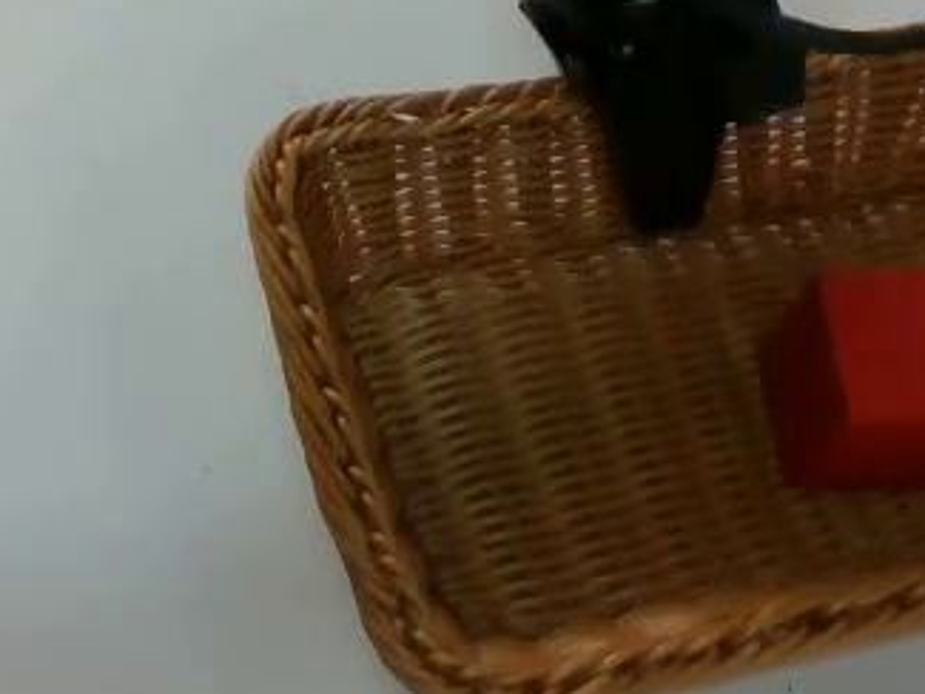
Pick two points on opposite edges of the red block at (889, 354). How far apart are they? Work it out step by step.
Real size ≈ 6.5 cm
Opposite edges: (889, 268), (889, 487)
Size in the image = 487 - 268 = 219 px
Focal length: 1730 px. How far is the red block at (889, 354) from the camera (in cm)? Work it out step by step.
Distance from the camera = focal length × real size / size in the image = 1730 × 6.5 / 219 = 51.3 cm
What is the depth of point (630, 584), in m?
0.505
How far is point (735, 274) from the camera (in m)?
0.560
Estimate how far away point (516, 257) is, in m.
0.555
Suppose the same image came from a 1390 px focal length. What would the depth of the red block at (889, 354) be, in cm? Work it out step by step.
Distance from the camera = focal length × real size / size in the image = 1390 × 6.5 / 219 = 41.3 cm
